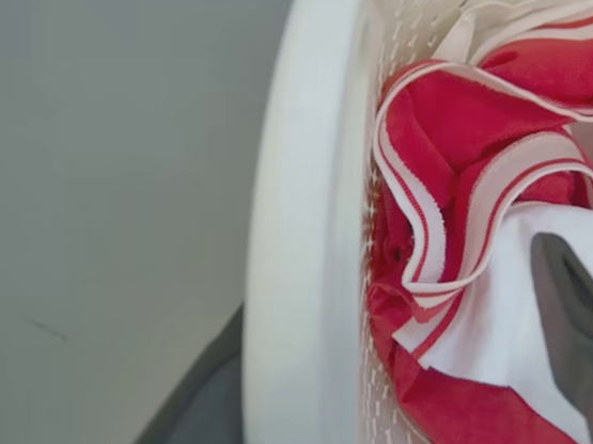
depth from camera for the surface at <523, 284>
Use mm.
139
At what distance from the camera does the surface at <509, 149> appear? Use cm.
14.6
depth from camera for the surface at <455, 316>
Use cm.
14.7
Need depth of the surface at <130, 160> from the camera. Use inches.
9.5
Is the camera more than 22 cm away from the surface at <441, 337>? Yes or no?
no
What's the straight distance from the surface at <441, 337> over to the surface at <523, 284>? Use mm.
28
